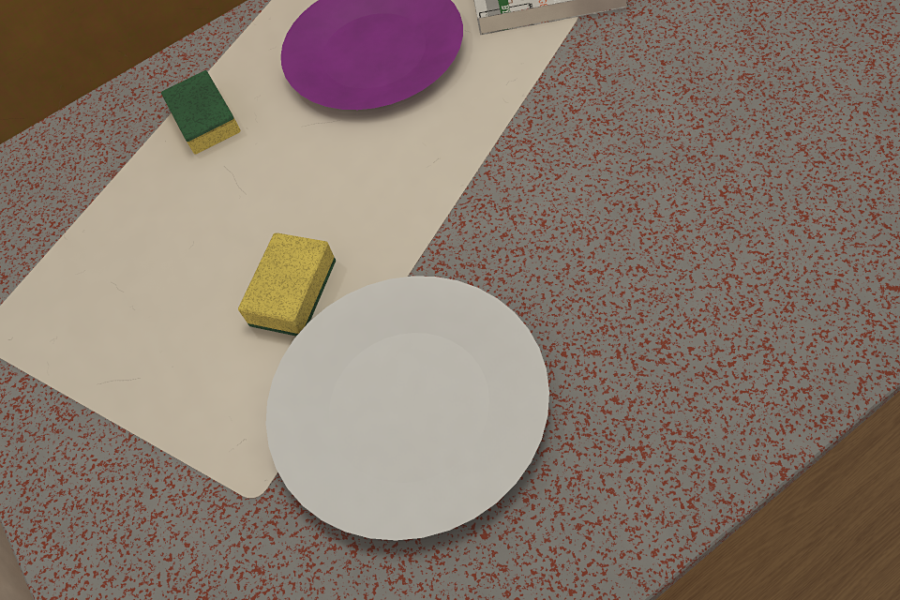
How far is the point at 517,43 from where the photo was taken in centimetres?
105.6

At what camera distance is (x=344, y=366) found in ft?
2.790

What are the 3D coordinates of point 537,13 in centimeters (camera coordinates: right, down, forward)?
(10.7, -35.1, 105.5)

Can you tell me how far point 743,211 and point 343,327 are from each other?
425mm

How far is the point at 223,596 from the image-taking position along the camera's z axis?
29.73 inches

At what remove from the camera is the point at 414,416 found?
0.812 meters

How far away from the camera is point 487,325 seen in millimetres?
840

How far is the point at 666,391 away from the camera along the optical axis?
794 mm

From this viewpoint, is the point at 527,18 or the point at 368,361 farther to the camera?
the point at 527,18

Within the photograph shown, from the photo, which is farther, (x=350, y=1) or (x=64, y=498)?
(x=350, y=1)

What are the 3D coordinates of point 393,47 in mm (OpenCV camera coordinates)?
(-71, -316, 1078)

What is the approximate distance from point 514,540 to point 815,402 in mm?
295

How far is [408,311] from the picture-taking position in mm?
865

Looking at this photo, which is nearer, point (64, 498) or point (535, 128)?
point (64, 498)

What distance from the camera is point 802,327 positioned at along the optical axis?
2.649 ft

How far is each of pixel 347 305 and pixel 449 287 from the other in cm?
10.5

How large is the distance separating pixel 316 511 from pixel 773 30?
748 mm
